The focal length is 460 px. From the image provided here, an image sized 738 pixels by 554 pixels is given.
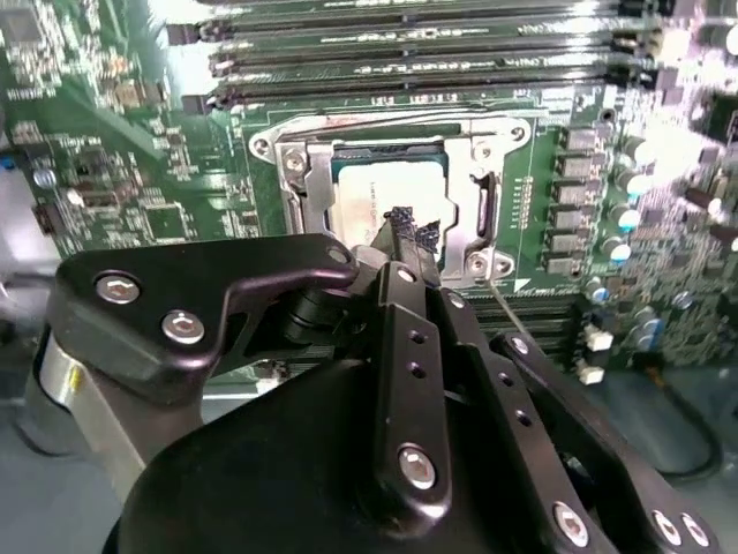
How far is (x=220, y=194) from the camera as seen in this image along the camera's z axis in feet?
0.593

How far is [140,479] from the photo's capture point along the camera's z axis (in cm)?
5.5

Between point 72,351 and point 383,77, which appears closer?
point 72,351

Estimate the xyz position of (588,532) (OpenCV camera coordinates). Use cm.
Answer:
(3.2, 3.7, 6.5)

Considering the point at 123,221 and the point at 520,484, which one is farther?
the point at 123,221

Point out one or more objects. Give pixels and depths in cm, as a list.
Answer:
- cpu cover (305, 199): 17.5 cm

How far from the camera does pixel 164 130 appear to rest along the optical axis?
168 mm

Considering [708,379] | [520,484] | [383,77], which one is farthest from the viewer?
[708,379]

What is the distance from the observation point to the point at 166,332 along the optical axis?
6.8cm

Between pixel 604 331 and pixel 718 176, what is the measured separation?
7.3 centimetres

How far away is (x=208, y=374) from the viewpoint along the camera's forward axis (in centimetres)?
7.2

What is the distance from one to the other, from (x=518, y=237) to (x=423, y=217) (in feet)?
0.140

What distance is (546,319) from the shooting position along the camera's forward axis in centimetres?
20.7

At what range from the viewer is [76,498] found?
0.184m

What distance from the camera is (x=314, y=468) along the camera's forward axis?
6.4 cm

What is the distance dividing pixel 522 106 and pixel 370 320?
0.341 ft

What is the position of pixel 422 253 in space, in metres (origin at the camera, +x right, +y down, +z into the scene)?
(0.018, -0.007, 0.147)

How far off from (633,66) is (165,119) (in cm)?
16.1
